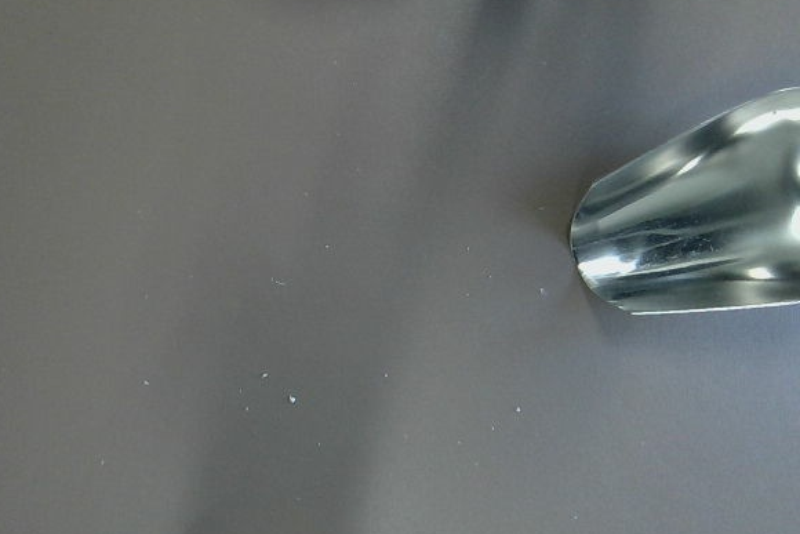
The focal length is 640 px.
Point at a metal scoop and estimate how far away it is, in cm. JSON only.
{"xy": [691, 229], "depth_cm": 31.6}
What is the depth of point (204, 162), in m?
0.351
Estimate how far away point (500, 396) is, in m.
0.335
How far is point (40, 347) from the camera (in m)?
0.352
